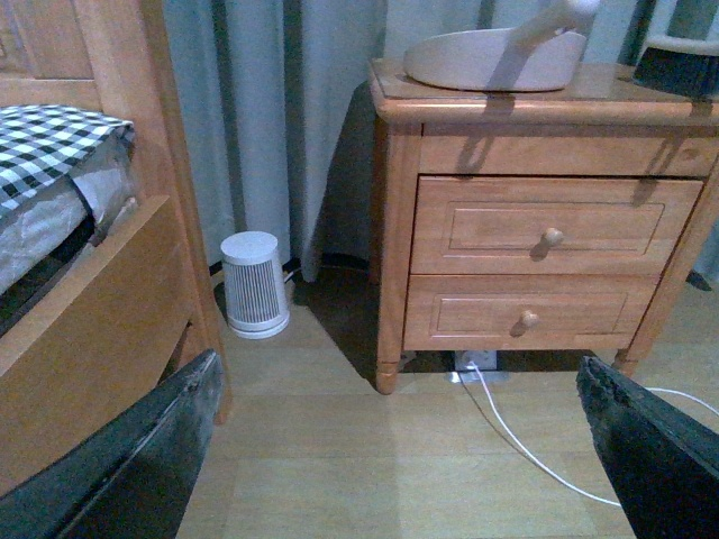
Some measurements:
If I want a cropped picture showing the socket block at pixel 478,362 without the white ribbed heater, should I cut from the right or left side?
left

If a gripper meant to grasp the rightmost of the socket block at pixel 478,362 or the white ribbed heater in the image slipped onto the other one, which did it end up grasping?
the white ribbed heater

